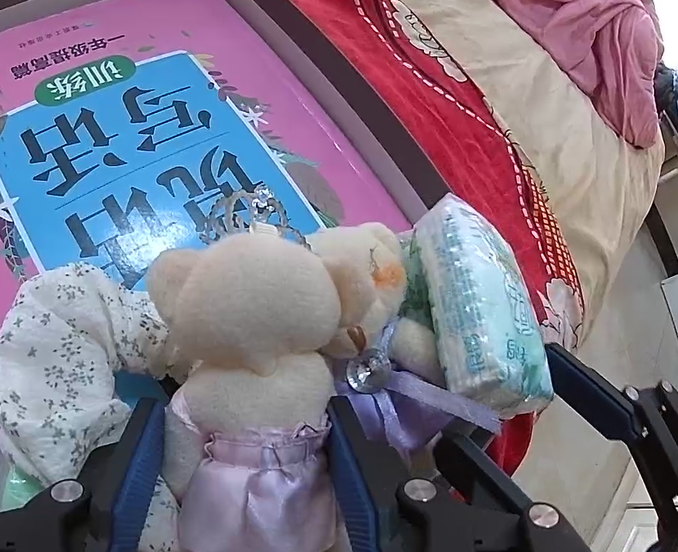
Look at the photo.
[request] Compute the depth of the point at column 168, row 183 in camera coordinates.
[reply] approximately 16 centimeters
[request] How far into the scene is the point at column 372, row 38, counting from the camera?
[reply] approximately 27 centimeters
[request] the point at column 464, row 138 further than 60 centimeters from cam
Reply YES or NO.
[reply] NO
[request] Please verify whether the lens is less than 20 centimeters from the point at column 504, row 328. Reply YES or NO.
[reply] YES
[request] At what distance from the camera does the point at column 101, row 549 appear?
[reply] approximately 6 centimeters
